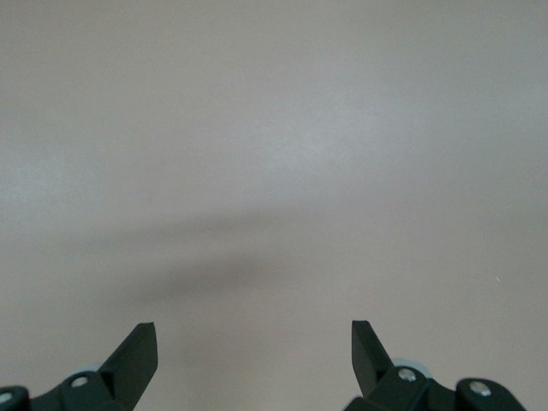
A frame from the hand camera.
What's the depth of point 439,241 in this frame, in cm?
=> 56.4 cm.
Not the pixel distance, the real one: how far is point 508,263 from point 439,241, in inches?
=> 5.0 in.
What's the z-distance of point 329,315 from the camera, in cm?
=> 57.4 cm.
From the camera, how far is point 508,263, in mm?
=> 568 mm.
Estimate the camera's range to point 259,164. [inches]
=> 21.8 in.
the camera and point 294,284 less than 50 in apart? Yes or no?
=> Yes.
